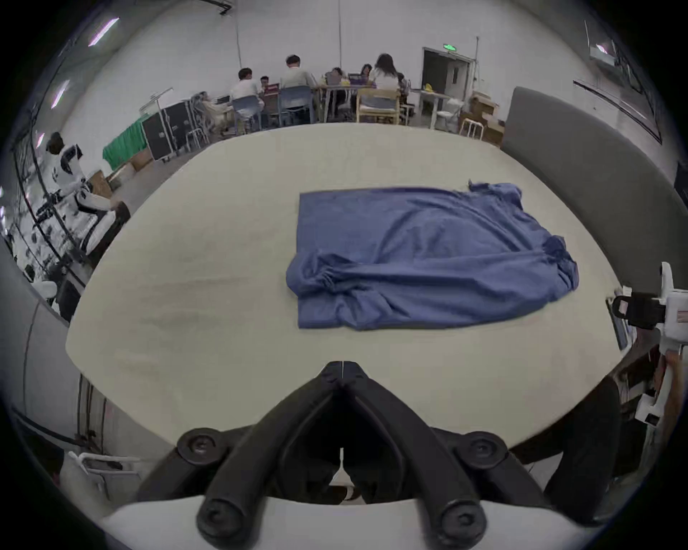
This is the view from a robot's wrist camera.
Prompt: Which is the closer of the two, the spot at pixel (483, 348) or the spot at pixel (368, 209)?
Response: The spot at pixel (483, 348).

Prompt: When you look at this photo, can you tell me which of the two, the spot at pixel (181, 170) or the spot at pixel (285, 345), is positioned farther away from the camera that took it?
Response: The spot at pixel (181, 170).

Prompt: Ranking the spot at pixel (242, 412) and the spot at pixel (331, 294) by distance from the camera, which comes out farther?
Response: The spot at pixel (331, 294).

